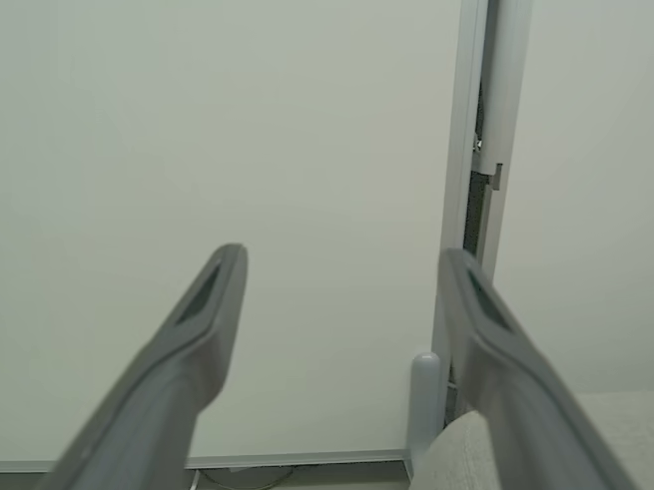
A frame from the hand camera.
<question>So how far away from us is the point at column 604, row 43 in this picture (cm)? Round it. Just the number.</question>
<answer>54</answer>
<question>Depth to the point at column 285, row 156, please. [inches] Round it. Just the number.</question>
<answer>22</answer>
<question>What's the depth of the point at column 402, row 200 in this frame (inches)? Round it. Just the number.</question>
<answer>23</answer>
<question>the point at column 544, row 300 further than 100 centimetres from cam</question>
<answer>no</answer>
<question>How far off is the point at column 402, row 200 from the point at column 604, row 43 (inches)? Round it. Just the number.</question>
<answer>12</answer>
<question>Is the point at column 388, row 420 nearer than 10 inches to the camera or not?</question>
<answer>no</answer>
